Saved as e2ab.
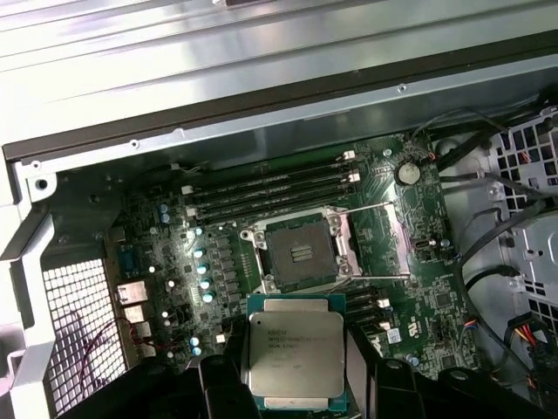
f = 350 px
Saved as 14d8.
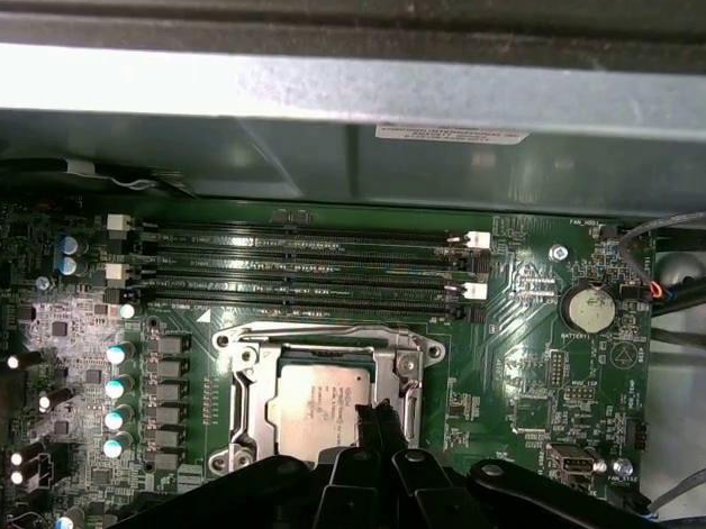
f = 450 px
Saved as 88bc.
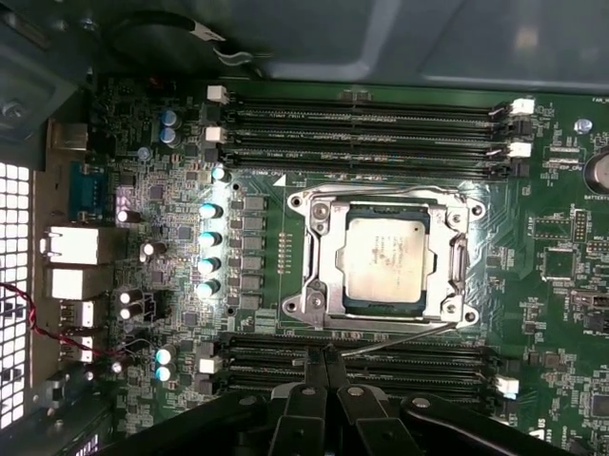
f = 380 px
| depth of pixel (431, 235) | 0.189 m |
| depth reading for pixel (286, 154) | 0.198 m |
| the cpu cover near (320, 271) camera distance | 0.194 m |
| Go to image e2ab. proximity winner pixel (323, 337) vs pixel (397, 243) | Pixel (323, 337) |
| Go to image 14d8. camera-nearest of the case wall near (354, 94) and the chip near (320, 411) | The case wall |
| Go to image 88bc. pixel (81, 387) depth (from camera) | 0.196 m |
